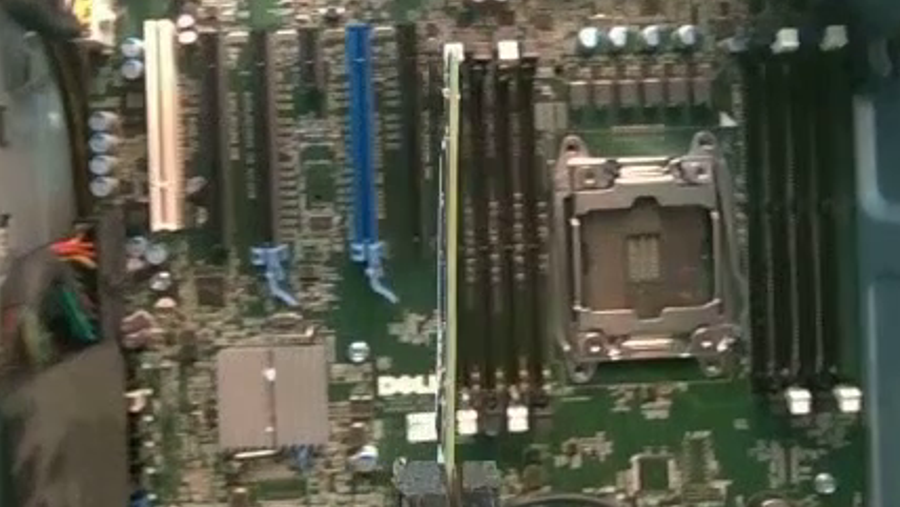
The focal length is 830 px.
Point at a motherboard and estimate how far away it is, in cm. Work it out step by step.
Position in the image: (484, 188)
Edge pixels: (121, 265), (849, 219)
Apparent span = sqrt((849 - 121)^2 + (265 - 219)^2) = 729 px
Real span: about 30.5 cm
Distance from the camera = focal length * real span / apparent span = 830 * 30.5 / 729 = 34.7 cm
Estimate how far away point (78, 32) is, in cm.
31.0
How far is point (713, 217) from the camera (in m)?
0.34
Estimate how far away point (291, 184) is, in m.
0.35
